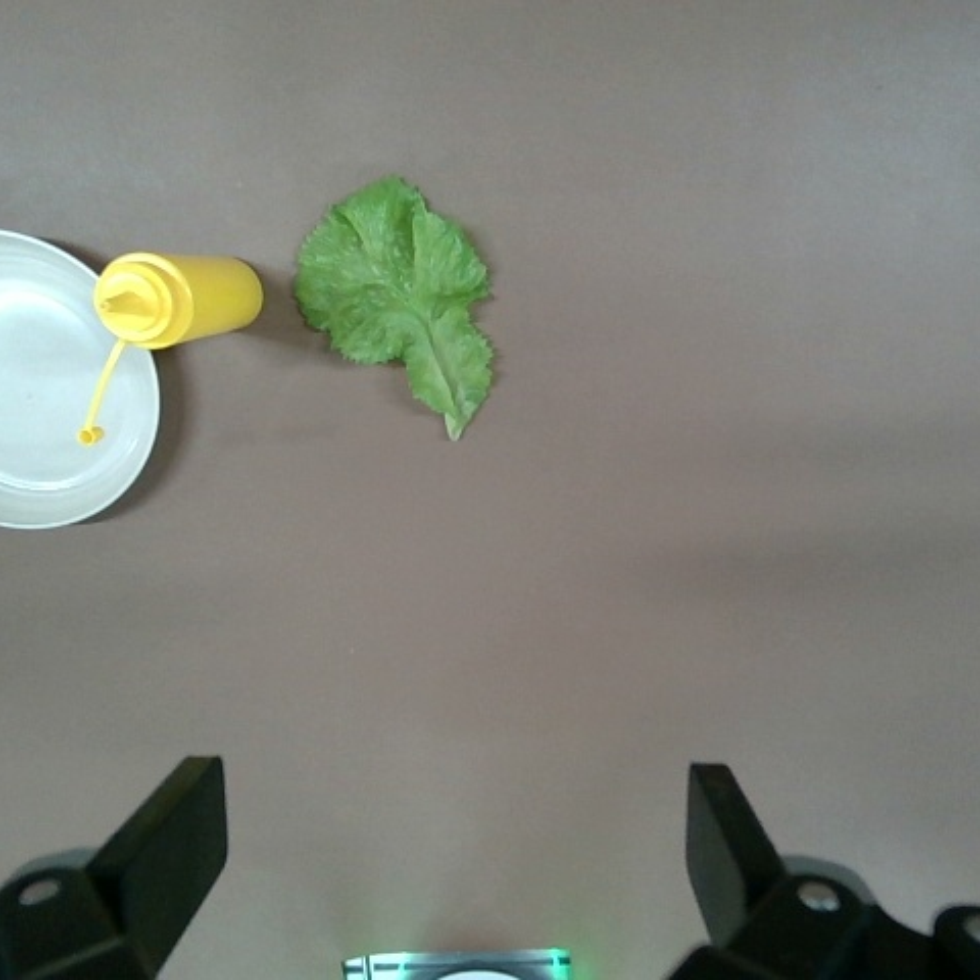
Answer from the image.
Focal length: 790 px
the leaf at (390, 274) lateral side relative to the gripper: left
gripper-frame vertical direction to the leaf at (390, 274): up
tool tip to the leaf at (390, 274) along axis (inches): 14.7
